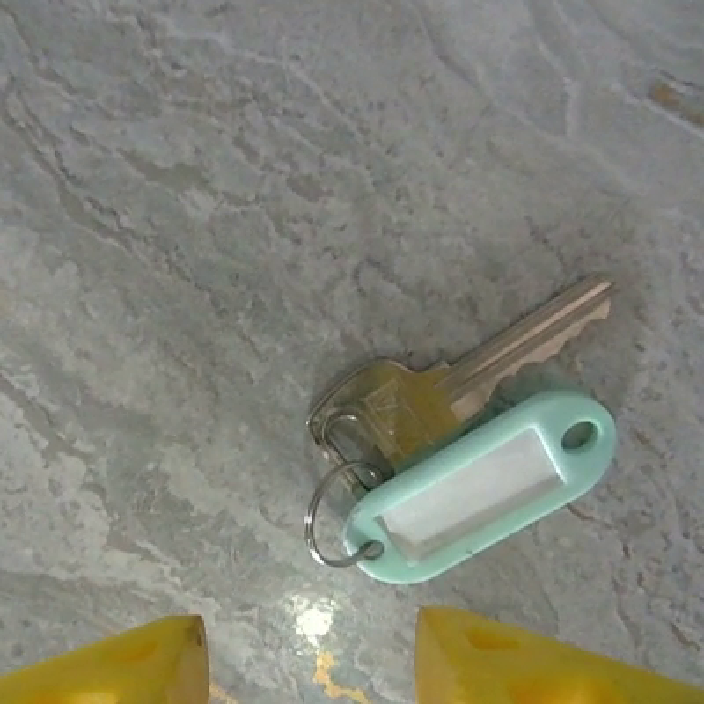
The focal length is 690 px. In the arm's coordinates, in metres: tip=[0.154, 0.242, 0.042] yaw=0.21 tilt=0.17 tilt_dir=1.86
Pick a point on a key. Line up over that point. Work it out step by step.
Key: at (500, 352)
Spot straight below the gripper: (313, 540)
Offset right in the image ~ 0.031 m
Offset up in the image ~ 0.033 m
Image right, in the arm's axes = (cos(yaw), sin(yaw)) = (cos(0.21), sin(0.21)) = (0.978, 0.208)
Image up, in the arm's axes = (-sin(yaw), cos(yaw)) = (-0.208, 0.978)
Move = offset right * image right + offset up * image up = 0.031 * (0.978, 0.208) + 0.033 * (-0.208, 0.978) = (0.023, 0.039) m
Target = tip + move = (0.154, 0.242) + (0.023, 0.039) = (0.177, 0.281) m
Length of the move = sqrt(0.023**2 + 0.039**2) = 0.045 m
Lined up to begin with (within 0.02 m)? 0.045 >= 0.02, so no
